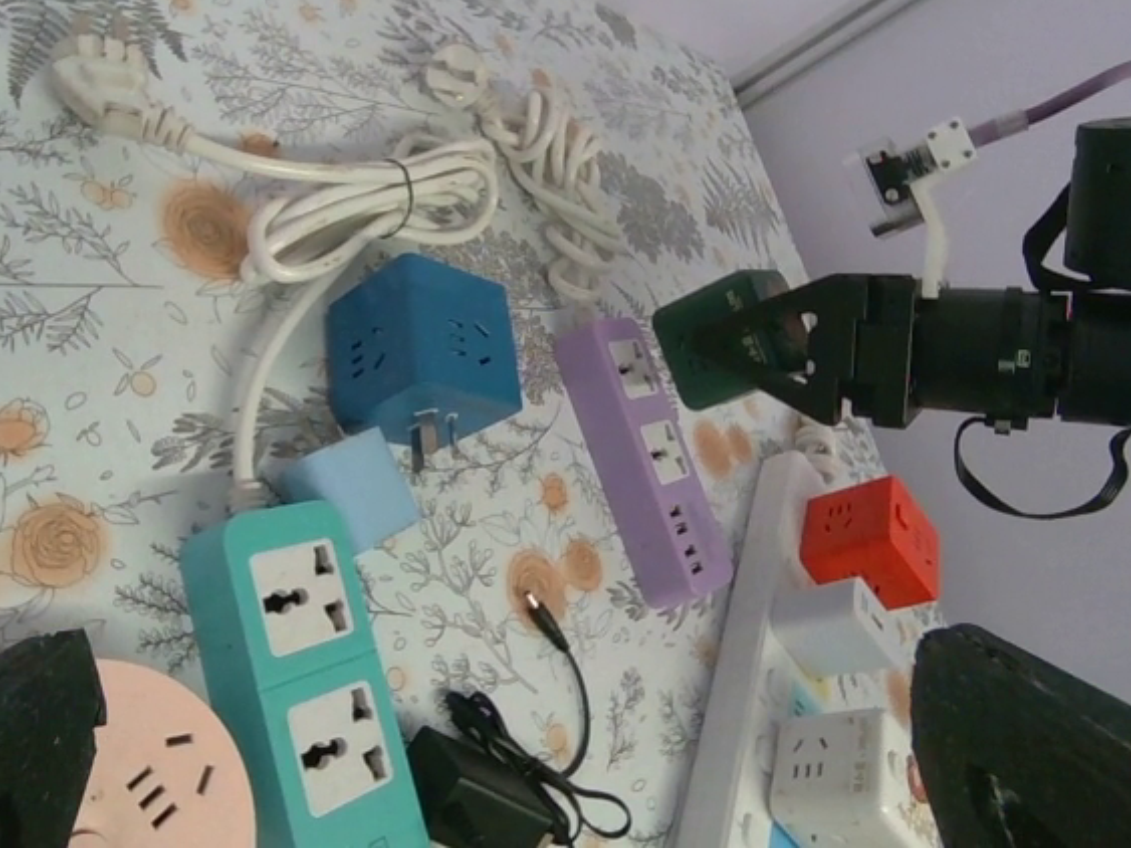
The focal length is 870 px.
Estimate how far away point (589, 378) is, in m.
0.482
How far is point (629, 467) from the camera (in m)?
0.469
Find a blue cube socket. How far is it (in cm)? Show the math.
Pixel: (416, 326)
Opposite edges: (330, 363), (514, 342)
Apparent size = √((514 - 330)² + (363 - 342)²) = 185 px
True size ≈ 7.8 cm
Depth = focal length · true size / apparent size = 870 · 7.8 / 185 = 36.7 cm
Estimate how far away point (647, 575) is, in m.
0.467
